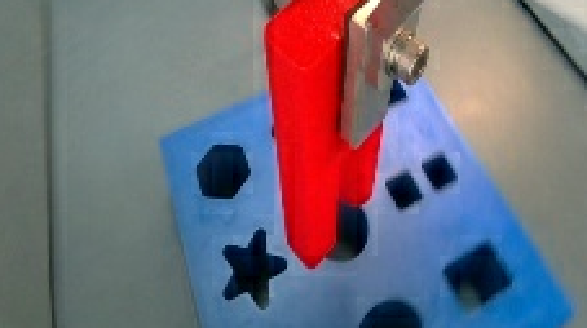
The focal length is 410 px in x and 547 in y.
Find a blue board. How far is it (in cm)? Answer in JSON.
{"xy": [430, 290], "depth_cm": 27.3}
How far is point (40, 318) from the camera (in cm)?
30.1
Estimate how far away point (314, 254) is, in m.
0.182
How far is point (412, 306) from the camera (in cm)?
26.9
